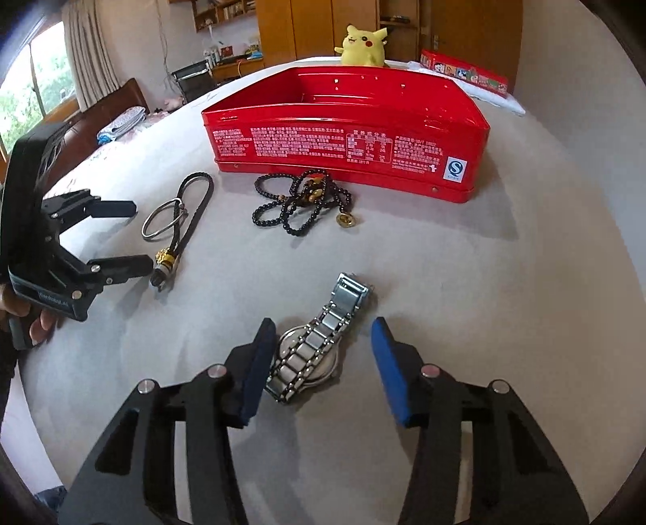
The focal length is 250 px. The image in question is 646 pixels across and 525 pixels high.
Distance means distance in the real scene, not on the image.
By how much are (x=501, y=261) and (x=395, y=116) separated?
0.123m

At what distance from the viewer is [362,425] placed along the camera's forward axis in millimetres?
94

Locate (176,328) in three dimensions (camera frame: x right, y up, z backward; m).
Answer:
(-0.089, -0.038, -0.126)

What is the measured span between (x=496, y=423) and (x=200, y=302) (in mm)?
154

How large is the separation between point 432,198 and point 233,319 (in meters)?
0.169

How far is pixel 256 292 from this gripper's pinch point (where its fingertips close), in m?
0.046

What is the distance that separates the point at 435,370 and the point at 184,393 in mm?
80

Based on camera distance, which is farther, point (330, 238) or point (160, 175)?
point (160, 175)

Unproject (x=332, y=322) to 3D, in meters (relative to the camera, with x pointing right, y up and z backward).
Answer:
(0.004, -0.028, -0.120)

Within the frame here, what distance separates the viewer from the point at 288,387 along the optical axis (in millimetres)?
102

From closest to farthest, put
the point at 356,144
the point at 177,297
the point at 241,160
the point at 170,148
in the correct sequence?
1. the point at 177,297
2. the point at 356,144
3. the point at 241,160
4. the point at 170,148

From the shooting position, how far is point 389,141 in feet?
0.520

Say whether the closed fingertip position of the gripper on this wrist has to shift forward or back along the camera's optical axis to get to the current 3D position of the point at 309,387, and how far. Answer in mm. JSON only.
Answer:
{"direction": "back", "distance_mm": 24}

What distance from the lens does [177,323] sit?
5.03 inches

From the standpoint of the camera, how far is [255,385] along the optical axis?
7.2cm

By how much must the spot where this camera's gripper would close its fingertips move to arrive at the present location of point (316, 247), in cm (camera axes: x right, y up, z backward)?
(-0.6, 4.8, -2.7)

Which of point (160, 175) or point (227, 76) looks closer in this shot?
point (160, 175)

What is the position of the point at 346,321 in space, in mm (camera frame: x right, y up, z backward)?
(11, -28, -121)

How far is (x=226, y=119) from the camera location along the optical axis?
17.6cm

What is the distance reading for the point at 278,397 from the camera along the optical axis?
3.93 inches

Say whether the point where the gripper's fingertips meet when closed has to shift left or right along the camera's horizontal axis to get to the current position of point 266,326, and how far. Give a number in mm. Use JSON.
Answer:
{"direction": "left", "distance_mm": 26}

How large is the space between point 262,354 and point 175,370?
7.0cm

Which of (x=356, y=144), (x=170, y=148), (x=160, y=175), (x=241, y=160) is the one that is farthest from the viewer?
(x=170, y=148)

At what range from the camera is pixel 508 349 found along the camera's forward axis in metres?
0.106

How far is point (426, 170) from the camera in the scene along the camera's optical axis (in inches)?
6.54

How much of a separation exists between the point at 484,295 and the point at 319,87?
0.373 metres

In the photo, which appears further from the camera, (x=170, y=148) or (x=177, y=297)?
(x=170, y=148)
